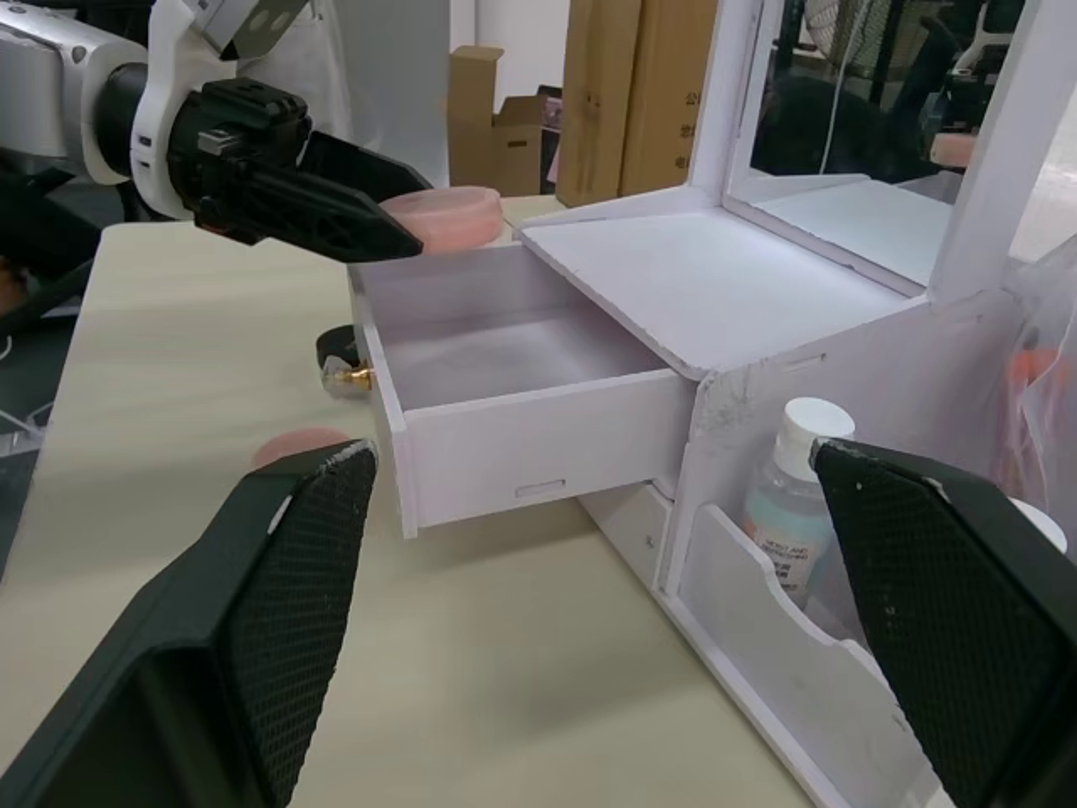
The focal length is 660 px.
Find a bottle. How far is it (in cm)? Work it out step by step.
Pixel: (786, 517)
Edges: (778, 578), (812, 399)
Span in the image = sqrt((812 - 778)**2 + (578 - 399)**2) = 182 px
Real span ~ 6.5 cm
Depth = focal length * real span / span in the image = 660 * 6.5 / 182 = 23.6 cm
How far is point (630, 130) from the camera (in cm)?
63.7
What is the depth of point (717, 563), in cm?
24.5
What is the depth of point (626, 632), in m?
0.279
